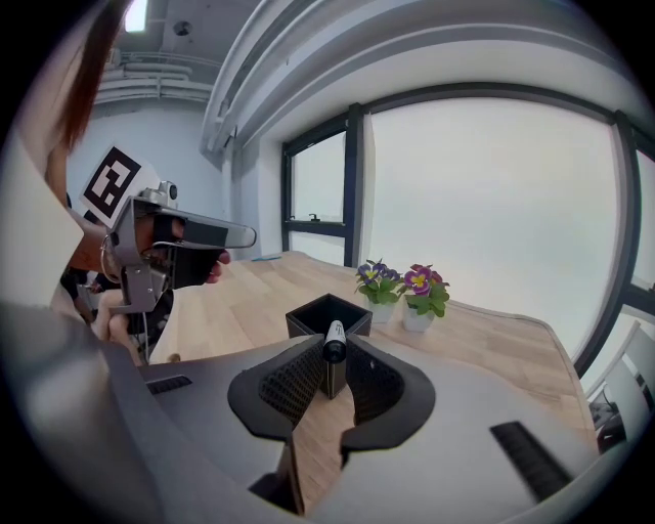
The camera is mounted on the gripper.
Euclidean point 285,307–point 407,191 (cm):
86.3
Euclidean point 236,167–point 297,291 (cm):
210.1
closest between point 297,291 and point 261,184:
point 297,291
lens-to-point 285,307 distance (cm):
40.7
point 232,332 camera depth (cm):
29.3
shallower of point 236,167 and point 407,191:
point 407,191
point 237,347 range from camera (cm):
25.6
